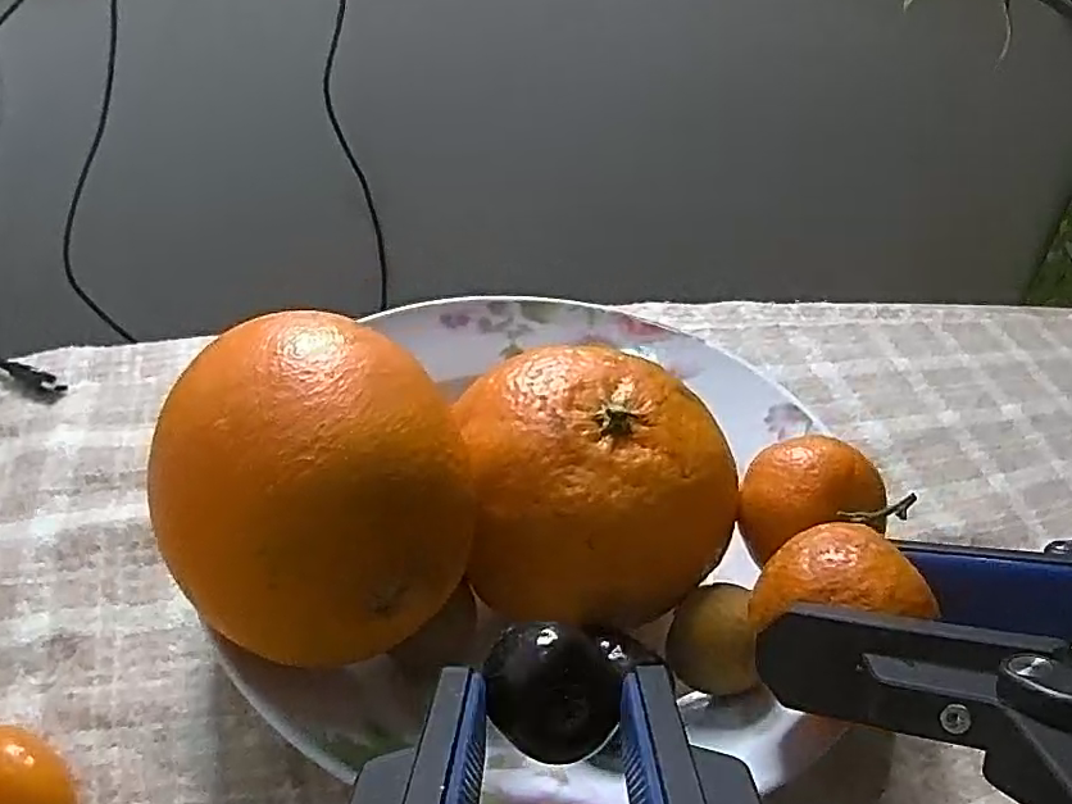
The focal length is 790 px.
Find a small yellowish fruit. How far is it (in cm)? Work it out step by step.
Location: (713, 636)
Edges: (704, 584), (714, 698)
Size in pixels = sqrt((714 - 704)^2 + (698 - 584)^2) = 114 px
Actual size ≈ 2.6 cm
Distance from the camera = focal length * actual size / size in pixels = 790 * 2.6 / 114 = 18.0 cm
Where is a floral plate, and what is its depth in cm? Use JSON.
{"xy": [544, 796], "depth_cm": 14.4}
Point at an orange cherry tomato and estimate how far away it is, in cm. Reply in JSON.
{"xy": [21, 777], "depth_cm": 13.5}
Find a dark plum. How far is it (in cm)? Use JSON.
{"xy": [557, 687], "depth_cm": 12.0}
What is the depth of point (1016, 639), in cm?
10.5
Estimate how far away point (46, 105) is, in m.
0.39
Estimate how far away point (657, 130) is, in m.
0.56
